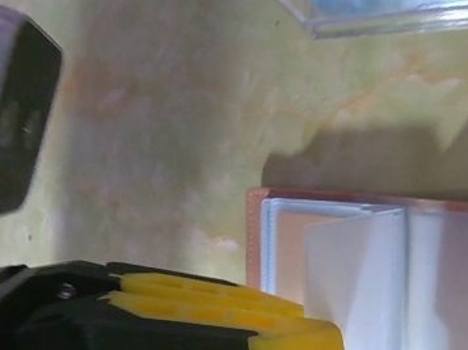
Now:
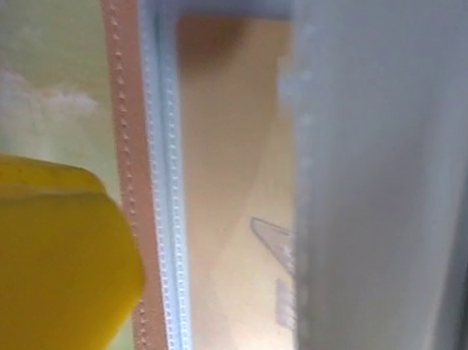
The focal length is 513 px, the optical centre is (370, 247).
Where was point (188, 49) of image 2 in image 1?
[280, 226]
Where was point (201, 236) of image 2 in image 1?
hidden
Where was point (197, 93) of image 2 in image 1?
[283, 243]
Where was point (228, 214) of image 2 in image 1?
[293, 294]
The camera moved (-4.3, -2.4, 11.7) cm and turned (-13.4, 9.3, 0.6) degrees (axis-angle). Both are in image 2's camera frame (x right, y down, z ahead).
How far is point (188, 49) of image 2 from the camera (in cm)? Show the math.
In image 1: (280, 226)
Lens distortion: small
Corrected for the turn = (280, 226) rotated by (13.4, -9.3, -0.6) degrees = (184, 100)
Parallax in y = 100 - 49 = 51 px
Pixels from centre = 100 - 247 = -147 px
Depth = (focal length · move down - pixels from centre · move ahead) / parallax = (513 · (-2.4) - (-147) · 11.7) / 51 = (-1231.2 - (-1719.9)) / 51 = 488.7 / 51 = 9.6 cm
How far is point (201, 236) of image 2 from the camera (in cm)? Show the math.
In image 1: hidden, so can't triangulate
Estimated depth ≈ 10.5 cm
